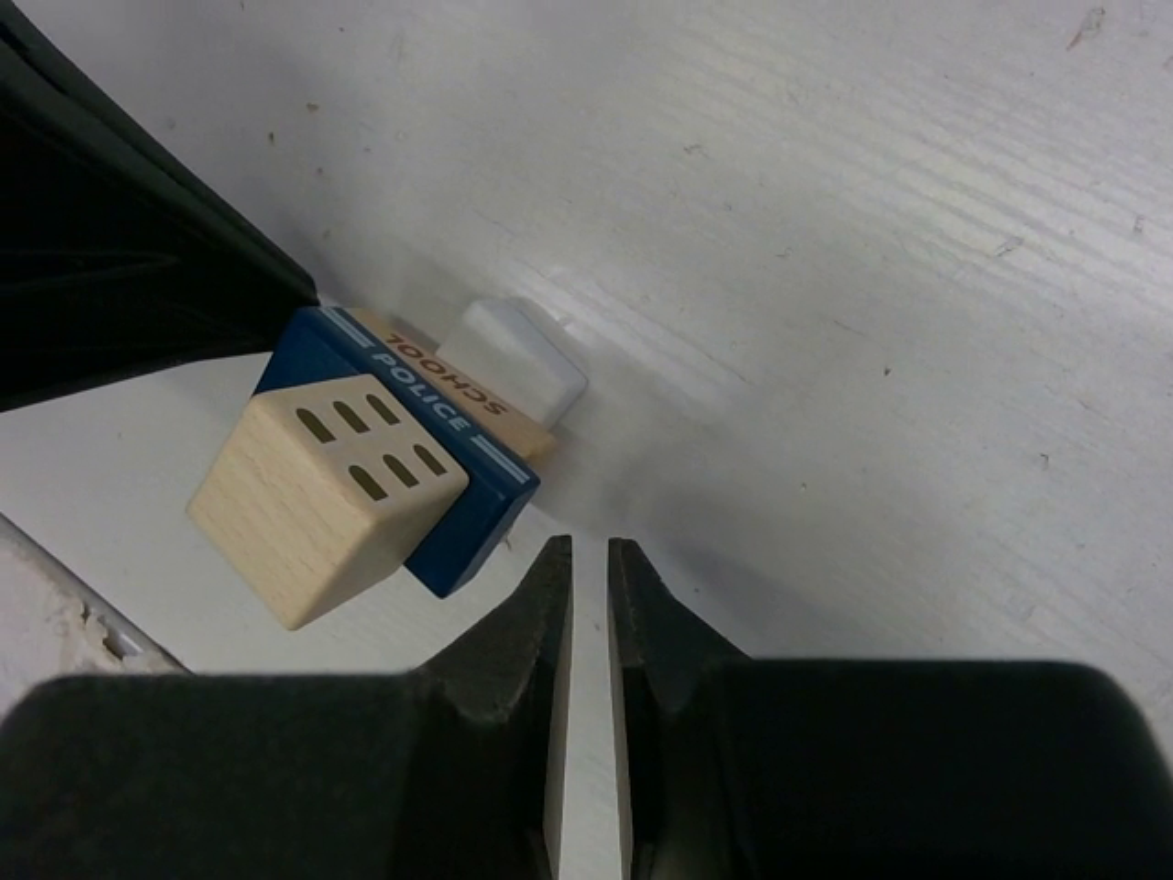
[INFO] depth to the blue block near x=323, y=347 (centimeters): 14
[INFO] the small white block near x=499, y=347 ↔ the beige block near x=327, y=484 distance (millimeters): 63
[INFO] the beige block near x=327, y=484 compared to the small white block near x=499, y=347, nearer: beige block
